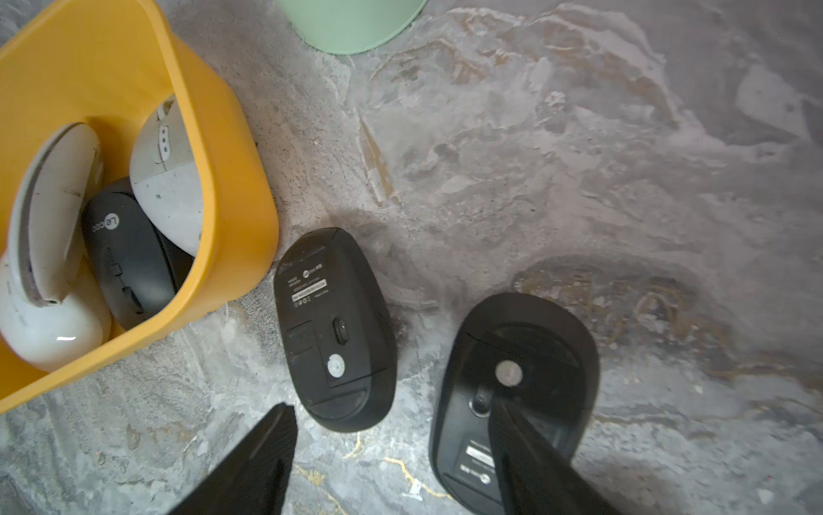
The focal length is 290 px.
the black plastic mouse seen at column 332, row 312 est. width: 5.7 centimetres
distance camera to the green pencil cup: 16.4 centimetres
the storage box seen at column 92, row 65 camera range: 17.4 centimetres
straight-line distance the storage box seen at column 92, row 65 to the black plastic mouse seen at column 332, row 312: 20.5 centimetres
